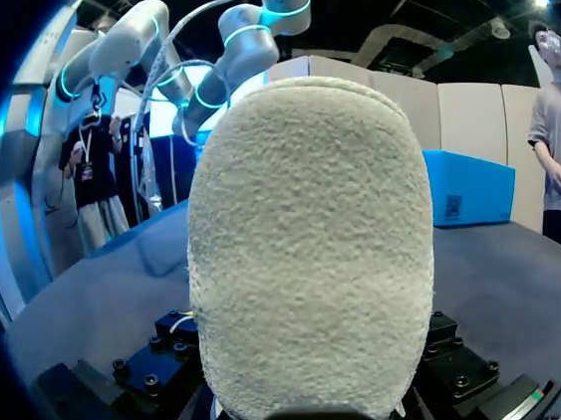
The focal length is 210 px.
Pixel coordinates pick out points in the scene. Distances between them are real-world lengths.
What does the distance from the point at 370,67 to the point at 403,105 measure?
3376 millimetres

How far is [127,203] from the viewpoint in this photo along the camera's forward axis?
211.8 cm

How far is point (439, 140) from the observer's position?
172.6cm

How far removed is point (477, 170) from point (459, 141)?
198.8cm

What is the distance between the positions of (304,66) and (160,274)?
1958mm

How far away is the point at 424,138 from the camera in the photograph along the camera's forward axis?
1.746 m

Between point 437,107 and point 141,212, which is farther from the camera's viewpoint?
point 141,212

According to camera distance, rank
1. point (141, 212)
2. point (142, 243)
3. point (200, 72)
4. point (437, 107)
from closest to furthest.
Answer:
point (142, 243) < point (200, 72) < point (437, 107) < point (141, 212)

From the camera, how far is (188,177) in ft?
6.750

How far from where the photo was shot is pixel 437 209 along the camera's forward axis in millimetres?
303

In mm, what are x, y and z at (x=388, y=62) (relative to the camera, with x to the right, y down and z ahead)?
(2414, -3679, 3645)

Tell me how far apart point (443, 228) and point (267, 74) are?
83.28 inches

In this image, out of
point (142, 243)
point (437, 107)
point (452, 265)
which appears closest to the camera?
point (452, 265)

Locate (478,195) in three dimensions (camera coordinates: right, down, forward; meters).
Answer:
(0.396, -0.040, 0.282)

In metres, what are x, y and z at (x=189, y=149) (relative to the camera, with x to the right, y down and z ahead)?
(-0.968, -0.642, 2.015)

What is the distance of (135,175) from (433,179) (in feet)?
9.236

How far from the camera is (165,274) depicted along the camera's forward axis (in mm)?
212

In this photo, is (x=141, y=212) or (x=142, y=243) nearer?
(x=142, y=243)

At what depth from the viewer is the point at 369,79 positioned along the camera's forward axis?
1705mm

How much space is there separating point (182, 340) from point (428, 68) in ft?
19.335

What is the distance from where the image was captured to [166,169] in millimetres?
2147

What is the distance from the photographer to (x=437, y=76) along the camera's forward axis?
10.201 ft
